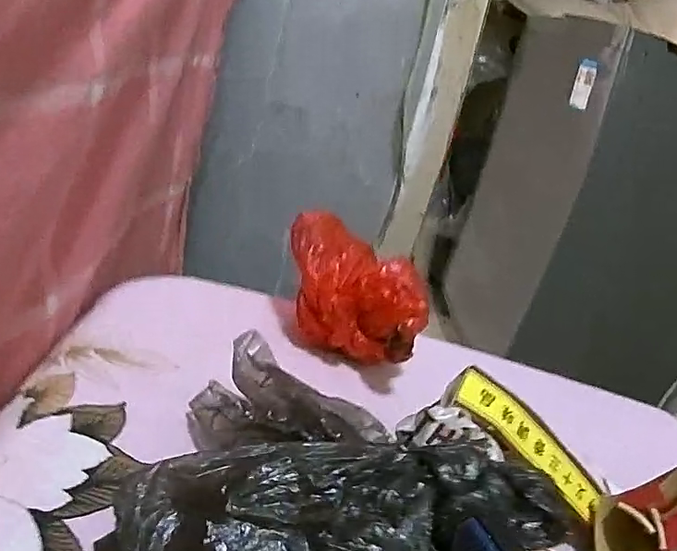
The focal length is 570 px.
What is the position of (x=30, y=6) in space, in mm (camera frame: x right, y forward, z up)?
(-92, 148, 91)

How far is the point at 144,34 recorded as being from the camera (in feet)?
0.856

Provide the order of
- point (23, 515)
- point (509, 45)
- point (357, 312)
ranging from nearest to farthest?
point (23, 515), point (357, 312), point (509, 45)

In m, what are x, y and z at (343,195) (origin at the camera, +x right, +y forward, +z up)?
(0.007, 0.614, 0.087)

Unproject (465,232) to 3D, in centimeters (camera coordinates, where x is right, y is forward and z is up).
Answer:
(33.8, 147.2, 11.7)

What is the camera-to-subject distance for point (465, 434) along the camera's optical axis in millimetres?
203

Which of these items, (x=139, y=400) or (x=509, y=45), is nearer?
(x=139, y=400)

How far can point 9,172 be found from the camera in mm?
167

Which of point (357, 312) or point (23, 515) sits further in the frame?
point (357, 312)

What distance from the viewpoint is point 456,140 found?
1.567 meters

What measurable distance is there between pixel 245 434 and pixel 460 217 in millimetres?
1390

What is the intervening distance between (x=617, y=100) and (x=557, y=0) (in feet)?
2.939

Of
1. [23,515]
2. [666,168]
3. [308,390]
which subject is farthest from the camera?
[666,168]

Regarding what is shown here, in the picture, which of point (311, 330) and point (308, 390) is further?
point (311, 330)

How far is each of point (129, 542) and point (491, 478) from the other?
0.358 ft

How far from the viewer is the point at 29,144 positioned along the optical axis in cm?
17.5

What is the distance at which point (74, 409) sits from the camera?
207mm

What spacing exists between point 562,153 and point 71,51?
1030 millimetres

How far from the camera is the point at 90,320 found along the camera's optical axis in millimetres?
272

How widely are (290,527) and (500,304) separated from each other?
3.659 ft

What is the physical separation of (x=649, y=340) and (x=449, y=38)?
2.838ft

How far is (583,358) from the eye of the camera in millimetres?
1124

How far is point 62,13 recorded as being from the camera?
0.171m
